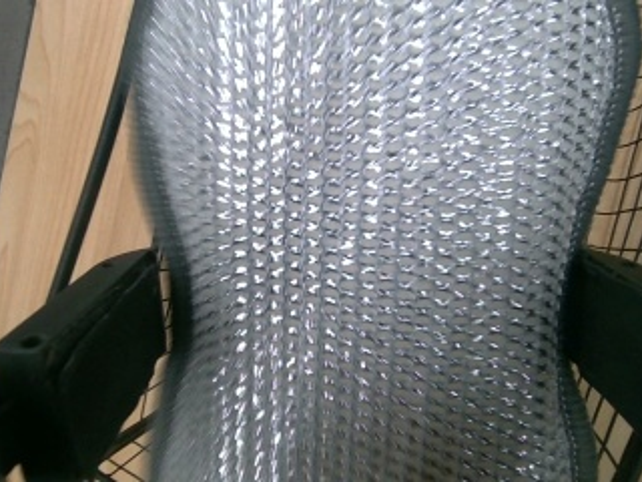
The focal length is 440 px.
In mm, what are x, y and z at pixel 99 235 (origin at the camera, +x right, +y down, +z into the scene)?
(-132, -3, 255)

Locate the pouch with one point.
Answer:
(368,201)

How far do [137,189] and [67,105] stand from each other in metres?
0.076

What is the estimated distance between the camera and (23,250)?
277mm

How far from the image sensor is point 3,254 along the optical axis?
28.3cm

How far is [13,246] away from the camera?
0.918ft

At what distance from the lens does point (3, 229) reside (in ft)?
0.926

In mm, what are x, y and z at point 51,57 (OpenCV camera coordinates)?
(-167, -114, 262)

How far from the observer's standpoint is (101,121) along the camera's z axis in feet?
0.829

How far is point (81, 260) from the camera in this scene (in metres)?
0.262

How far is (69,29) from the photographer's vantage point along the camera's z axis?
0.843 feet

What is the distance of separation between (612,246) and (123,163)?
244 mm

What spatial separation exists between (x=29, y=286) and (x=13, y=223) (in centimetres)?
4.3

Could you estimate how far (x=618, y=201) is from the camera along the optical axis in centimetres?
17.0
